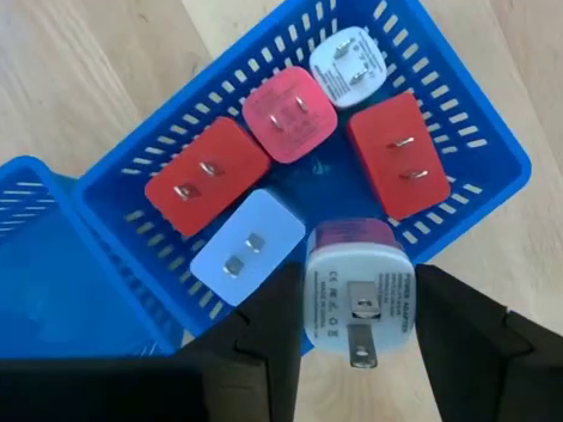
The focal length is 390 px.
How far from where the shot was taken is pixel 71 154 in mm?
215

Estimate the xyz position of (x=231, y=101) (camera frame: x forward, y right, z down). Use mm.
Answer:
(171, -21, -48)

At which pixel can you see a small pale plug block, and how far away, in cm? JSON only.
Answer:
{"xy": [350, 291], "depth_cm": 9.6}

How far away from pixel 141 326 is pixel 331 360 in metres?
0.110

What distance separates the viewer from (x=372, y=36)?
0.163 meters

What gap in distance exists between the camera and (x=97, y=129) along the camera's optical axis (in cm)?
21.2

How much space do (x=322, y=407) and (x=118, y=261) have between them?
14.6 centimetres

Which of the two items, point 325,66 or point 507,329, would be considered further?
point 325,66

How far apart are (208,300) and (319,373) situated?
0.091 metres

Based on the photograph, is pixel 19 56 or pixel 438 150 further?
pixel 19 56

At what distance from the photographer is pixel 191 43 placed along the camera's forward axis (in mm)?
202

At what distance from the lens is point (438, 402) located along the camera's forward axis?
0.082 m

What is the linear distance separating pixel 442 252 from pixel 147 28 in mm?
197

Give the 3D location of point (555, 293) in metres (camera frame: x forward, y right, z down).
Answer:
(0.206, 0.158, 0.048)

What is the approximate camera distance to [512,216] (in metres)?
0.202

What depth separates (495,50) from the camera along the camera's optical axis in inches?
7.46

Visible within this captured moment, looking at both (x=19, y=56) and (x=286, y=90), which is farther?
(x=19, y=56)

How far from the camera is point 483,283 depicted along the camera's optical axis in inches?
8.21

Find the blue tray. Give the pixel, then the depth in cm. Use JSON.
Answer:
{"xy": [493, 136], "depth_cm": 14.4}
